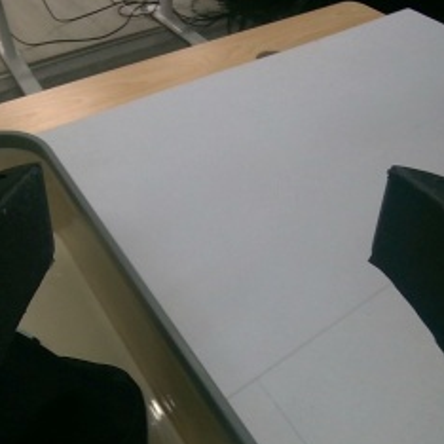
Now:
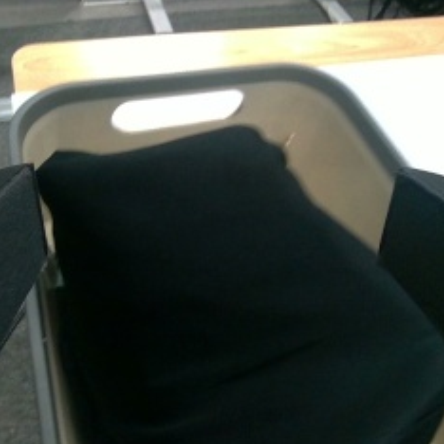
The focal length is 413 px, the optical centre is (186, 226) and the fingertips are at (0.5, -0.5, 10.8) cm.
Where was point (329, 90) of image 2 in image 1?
[36, 147]
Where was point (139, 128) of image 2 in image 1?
out of view
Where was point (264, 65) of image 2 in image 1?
out of view
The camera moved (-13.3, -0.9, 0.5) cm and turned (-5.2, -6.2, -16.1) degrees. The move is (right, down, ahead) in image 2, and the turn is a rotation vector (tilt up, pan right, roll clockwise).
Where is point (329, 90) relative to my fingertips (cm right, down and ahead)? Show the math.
In image 1: (36, 147)
Lens distortion: small
Without the rotation = (36, 147) rotated by (5.2, 6.2, 16.1) degrees = (114, 78)
Shift in x = 114 - 329 = -215 px
Pixels from centre = 114 - 186 = -72 px
Depth = (focal length * move right - pixels from centre * move ahead) / shift = (413 * (-13.3) - (-72) * 0.5) / (-215) = (-5492.9 - (-36)) / (-215) = -5456.9 / (-215) = 25.4 cm
Right of the camera = (x - centre x) * depth / focal length = (329 - 186) * 25.4 / 413 = 8.8 cm
Down from the camera = (y - centre y) * depth / focal length = (90 - 226) * 25.4 / 413 = -8.4 cm
Offset = (right, down, depth) - fingertips = (8.8, -8.4, 25.4) - (0.5, -0.5, 10.8) = (8.3, -7.9, 14.6) cm
Between the fingers? no
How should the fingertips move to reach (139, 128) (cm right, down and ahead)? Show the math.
In image 1: out of view, so can't triangulate
Depth by eye: about 25.6 cm
Right of the camera = (x - centre x) * depth / focal length = (139 - 186) * 25.6 / 413 = -2.9 cm
Down from the camera = (y - centre y) * depth / focal length = (128 - 226) * 25.6 / 413 = -6.1 cm
Offset = (right, down, depth) - fingertips = (-2.9, -6.1, 25.6) - (0.5, -0.5, 10.8) = (-3.4, -5.6, 14.8) cm
Between the fingers? no
